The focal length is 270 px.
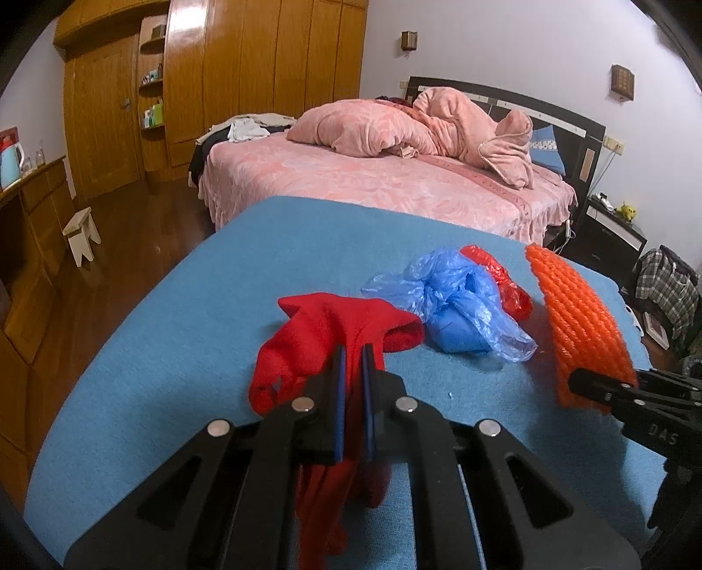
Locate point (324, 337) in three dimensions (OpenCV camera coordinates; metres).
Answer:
(-0.013, 0.023, 0.122)

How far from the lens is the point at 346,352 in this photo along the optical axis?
0.108 meters

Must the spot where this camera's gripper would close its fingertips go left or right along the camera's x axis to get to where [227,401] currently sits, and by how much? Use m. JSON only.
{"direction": "left", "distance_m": 0.076}

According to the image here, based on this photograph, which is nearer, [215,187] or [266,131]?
[215,187]

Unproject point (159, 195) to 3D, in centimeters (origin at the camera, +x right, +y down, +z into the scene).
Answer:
(-174.9, -84.0, 186.8)

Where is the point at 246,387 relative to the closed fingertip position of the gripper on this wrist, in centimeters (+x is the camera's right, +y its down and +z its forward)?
(-6.6, 2.7, 1.9)

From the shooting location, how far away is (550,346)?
7.47 inches

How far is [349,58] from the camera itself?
2414 millimetres

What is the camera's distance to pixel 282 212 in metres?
0.346

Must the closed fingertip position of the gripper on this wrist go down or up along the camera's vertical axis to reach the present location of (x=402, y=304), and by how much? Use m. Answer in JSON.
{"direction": "up", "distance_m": 0.024}

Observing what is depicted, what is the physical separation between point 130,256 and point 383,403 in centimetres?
172.5

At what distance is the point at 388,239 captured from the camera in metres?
0.303

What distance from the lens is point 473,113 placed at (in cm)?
91.2

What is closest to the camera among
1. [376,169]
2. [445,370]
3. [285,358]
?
[285,358]

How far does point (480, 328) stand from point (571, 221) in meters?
1.780

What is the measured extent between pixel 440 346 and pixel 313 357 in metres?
0.103

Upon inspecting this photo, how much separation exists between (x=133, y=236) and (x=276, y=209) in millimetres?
1696

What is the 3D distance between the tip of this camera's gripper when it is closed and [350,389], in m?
0.035

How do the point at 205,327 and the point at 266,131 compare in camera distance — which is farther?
the point at 266,131

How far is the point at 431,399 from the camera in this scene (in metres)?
0.153

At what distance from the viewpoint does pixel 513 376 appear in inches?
6.57

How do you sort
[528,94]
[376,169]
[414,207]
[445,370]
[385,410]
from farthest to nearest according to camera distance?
[528,94] → [376,169] → [414,207] → [445,370] → [385,410]

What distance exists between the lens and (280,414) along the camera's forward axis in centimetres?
6.8

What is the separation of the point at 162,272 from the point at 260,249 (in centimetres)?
120.6

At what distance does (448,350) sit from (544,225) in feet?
3.629

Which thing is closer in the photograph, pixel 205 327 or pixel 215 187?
pixel 205 327

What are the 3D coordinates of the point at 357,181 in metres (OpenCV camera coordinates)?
(0.012, -0.251, 0.598)
